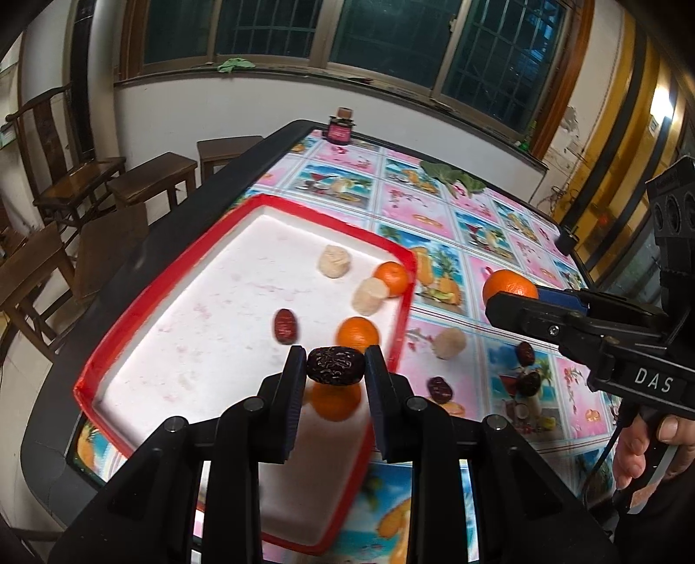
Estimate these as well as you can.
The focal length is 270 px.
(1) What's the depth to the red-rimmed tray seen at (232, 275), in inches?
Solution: 9.9 in
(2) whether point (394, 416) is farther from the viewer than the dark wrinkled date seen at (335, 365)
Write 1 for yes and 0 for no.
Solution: 0
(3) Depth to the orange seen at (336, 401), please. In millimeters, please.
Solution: 164 mm
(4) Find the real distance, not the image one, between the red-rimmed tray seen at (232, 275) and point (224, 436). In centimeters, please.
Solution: 20.8 cm
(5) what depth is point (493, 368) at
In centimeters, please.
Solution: 24.2 cm
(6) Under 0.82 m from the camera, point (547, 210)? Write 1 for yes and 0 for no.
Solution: 0
